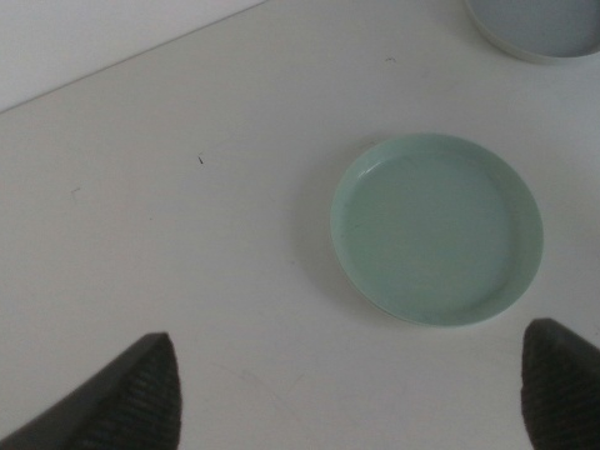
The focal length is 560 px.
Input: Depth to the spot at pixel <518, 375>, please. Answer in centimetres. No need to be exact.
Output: 45
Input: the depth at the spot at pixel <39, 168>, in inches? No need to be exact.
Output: 22
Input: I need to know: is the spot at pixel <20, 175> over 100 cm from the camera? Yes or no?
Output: no
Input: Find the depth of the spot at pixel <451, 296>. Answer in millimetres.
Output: 473
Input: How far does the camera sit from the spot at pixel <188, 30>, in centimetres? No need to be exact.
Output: 62
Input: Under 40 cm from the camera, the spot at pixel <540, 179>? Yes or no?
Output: no
